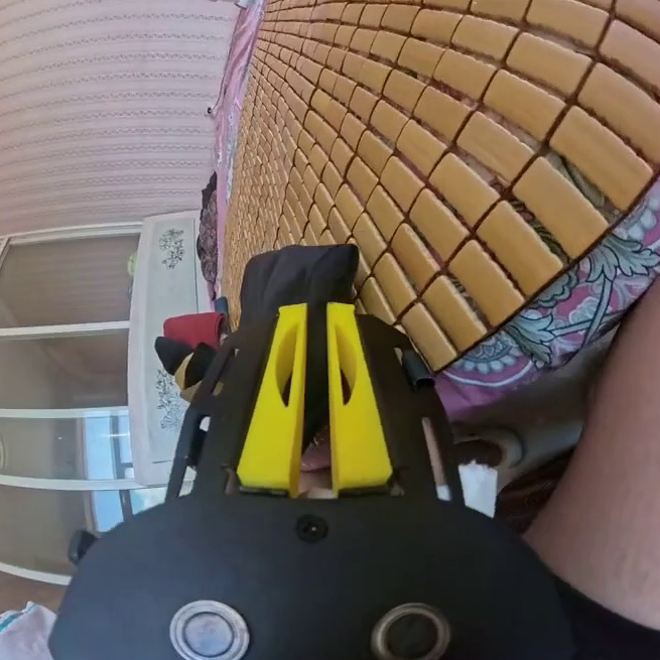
By my estimate, the surface at (139,221) is 1.86 m from the camera.
In camera coordinates, the surface at (147,245) has a depth of 1.72 m.
From the camera, the surface at (189,214) is more distant than the surface at (202,162) by 0.28 m.
Out of the surface at (156,75) and the surface at (119,198), the one further from the camera is the surface at (119,198).
The distance between the lens and the surface at (357,449) is 0.07 m.
In the real scene, the surface at (357,449) and the surface at (156,75) are separated by 2.00 m, point to point.
